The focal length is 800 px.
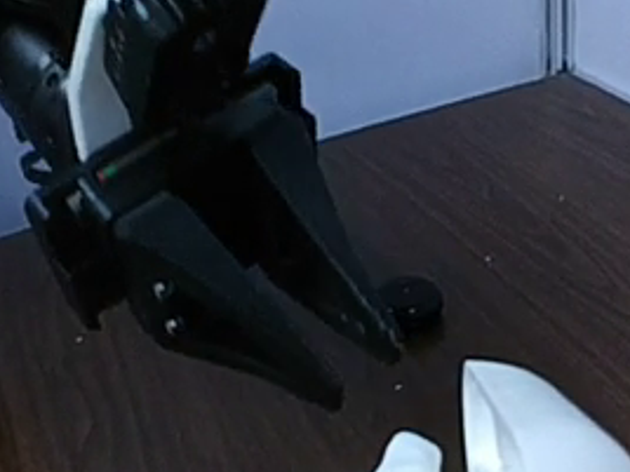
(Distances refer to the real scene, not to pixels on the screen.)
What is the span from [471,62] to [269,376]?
2.474ft

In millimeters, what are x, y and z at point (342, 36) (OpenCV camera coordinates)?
(28, -215, 844)

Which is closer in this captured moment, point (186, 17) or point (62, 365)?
point (186, 17)

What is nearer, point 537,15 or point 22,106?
point 22,106

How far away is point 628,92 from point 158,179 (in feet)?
2.42

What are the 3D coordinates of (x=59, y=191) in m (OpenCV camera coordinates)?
(-0.076, -0.013, 0.231)

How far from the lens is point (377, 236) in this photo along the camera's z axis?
25.75 inches

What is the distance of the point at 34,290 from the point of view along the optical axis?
655mm

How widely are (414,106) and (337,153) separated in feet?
0.57

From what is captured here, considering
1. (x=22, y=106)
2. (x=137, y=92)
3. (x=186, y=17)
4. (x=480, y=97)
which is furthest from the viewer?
(x=480, y=97)

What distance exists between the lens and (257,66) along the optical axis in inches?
10.27

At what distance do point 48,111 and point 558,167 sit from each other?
54.3cm

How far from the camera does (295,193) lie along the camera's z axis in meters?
0.24

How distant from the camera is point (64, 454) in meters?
0.49

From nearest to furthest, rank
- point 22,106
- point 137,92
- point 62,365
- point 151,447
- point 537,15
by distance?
1. point 137,92
2. point 22,106
3. point 151,447
4. point 62,365
5. point 537,15

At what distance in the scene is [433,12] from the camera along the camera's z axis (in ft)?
2.87

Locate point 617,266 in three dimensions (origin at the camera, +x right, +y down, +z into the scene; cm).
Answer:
(22.6, 2.4, 57.0)

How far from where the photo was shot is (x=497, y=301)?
557mm

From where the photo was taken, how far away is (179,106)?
22.8 cm

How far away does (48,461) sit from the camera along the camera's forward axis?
483 mm

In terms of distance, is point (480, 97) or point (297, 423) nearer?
point (297, 423)

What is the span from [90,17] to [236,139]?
63 millimetres

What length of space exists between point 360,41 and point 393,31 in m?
0.04
